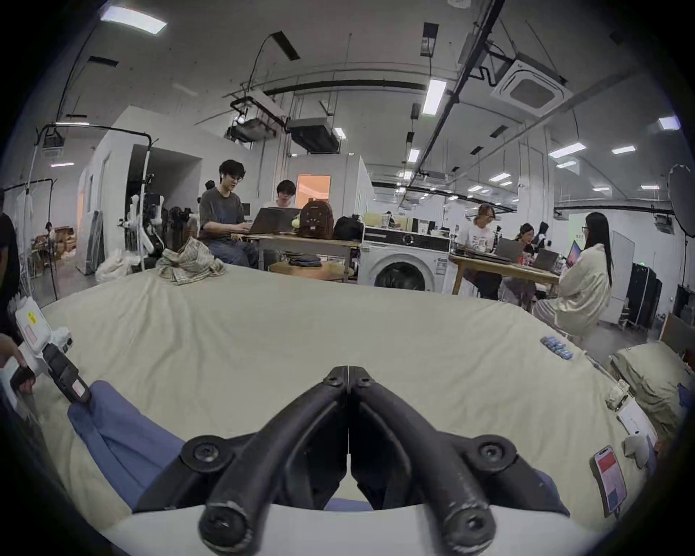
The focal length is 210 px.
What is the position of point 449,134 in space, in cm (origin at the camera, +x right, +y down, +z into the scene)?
(364.8, -517.5, 562.3)

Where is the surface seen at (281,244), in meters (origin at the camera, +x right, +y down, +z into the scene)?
(-0.501, -0.260, 1.507)

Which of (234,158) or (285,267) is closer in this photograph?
(285,267)

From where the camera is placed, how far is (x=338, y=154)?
5.63 meters

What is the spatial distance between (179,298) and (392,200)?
792.5 cm

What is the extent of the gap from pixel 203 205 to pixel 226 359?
159.3 centimetres

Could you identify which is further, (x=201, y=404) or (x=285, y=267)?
(x=285, y=267)

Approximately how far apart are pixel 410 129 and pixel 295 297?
772.0 cm

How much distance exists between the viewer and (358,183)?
5961mm

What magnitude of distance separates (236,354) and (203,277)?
1.952 feet

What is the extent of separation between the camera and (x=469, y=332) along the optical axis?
547mm

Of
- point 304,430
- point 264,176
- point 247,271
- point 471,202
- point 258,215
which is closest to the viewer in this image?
point 304,430

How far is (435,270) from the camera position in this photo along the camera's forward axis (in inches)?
50.26

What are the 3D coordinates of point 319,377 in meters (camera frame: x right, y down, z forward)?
(-0.049, 0.178, 0.339)

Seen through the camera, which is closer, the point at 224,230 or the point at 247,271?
the point at 247,271

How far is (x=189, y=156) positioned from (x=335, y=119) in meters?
4.75

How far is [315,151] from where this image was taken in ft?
18.08

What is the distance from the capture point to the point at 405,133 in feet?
19.62

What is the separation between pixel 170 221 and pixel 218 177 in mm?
1677

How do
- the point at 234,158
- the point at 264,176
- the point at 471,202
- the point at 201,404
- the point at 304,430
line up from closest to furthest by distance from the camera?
the point at 304,430
the point at 201,404
the point at 234,158
the point at 264,176
the point at 471,202

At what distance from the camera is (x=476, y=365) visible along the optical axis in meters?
0.38

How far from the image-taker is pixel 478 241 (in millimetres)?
1949

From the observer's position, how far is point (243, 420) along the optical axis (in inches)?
8.71
